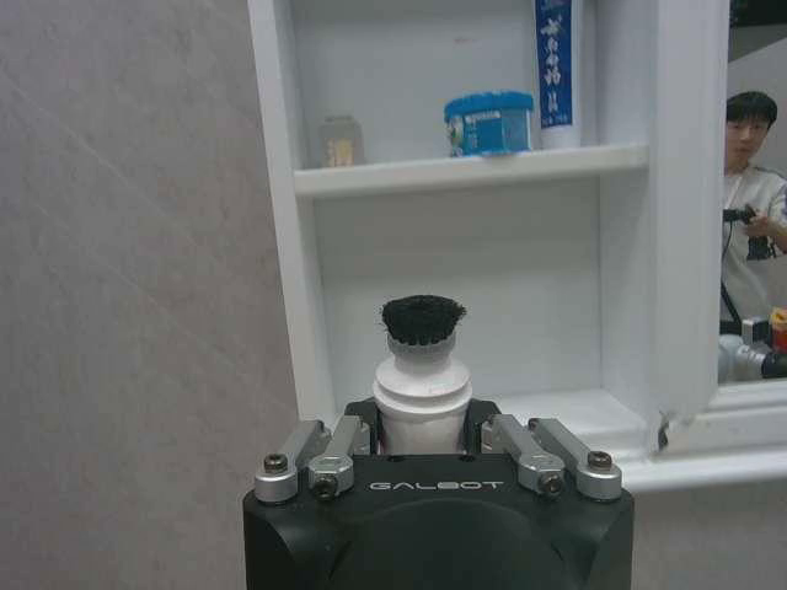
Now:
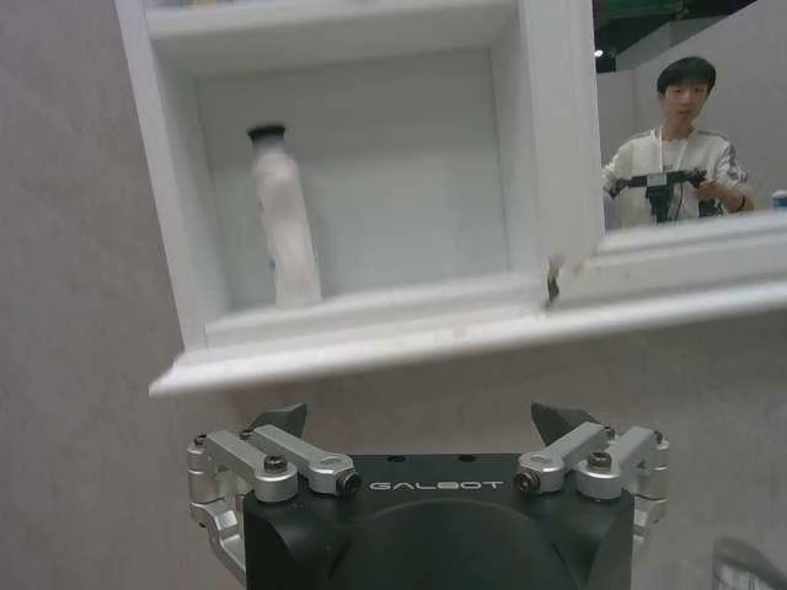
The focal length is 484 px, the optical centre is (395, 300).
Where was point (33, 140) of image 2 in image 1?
[158, 249]
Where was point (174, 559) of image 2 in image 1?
out of view
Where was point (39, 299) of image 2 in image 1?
[152, 394]
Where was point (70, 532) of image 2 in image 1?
out of view
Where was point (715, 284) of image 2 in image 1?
out of view
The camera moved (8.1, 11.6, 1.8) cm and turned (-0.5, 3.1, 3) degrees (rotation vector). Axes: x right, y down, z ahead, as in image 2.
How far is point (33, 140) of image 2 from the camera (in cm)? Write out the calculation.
In image 1: (158, 249)
Lens distortion: small
Corrected for the turn = (158, 249) rotated by (0.5, -3.1, -3) degrees = (122, 257)
Parallax in y = 257 - 140 = 117 px
Pixels from centre = 257 - 300 = -43 px
Depth = (focal length × move down - pixels from centre × move ahead) / parallax = (484 × 11.6 - (-43) × 1.8) / 117 = (5614.4 - (-77.4)) / 117 = 5691.8 / 117 = 48.6 cm
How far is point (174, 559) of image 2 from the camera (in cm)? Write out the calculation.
In image 1: out of view, so can't triangulate
Depth by eye ≈ 53.6 cm
